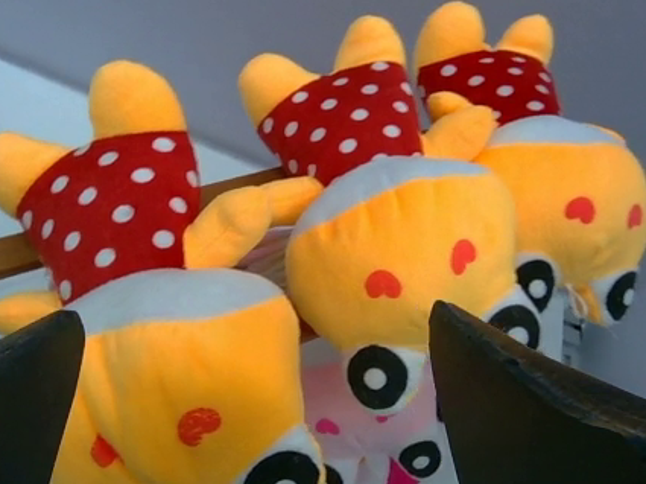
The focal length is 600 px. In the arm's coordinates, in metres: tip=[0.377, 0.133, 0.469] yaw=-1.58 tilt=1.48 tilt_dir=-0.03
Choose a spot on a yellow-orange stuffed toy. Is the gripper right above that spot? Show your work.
Yellow-orange stuffed toy: pixel (573, 177)
Where the gripper would land: (214, 401)
Error right in the picture ≈ 0.174 m
Error up in the picture ≈ 0.128 m
Picture right, in the arm's axes = (cos(yaw), sin(yaw)) = (cos(-1.58), sin(-1.58)) = (-0.009, -1.000)
Picture up, in the arm's axes = (-sin(yaw), cos(yaw)) = (1.000, -0.009)
Move = error right · picture right + error up · picture up = 0.174 · (-0.009, -1.000) + 0.128 · (1.000, -0.009) = (0.126, -0.175) m
Target = tip + move = (0.377, 0.133) + (0.126, -0.175) = (0.503, -0.042) m
Length of the move = √(0.126² + (-0.175)²) = 0.216 m
Lined up (within 0.02 m)? 0.216 ≥ 0.02, so no
